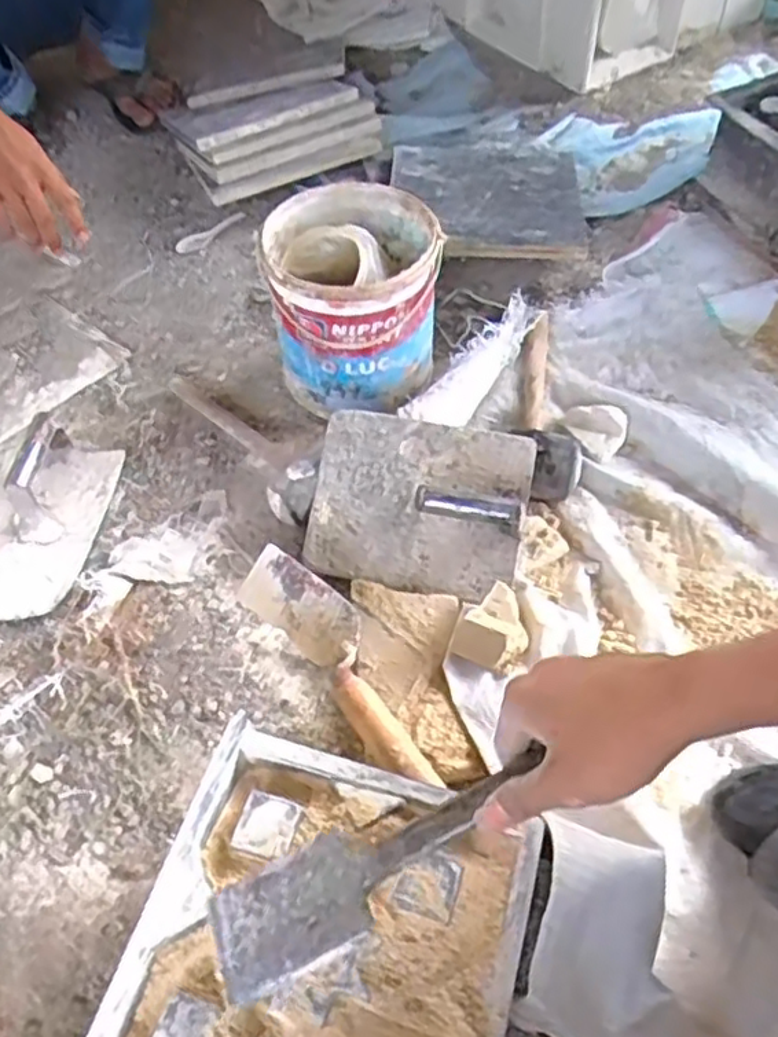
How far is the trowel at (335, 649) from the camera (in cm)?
70.5
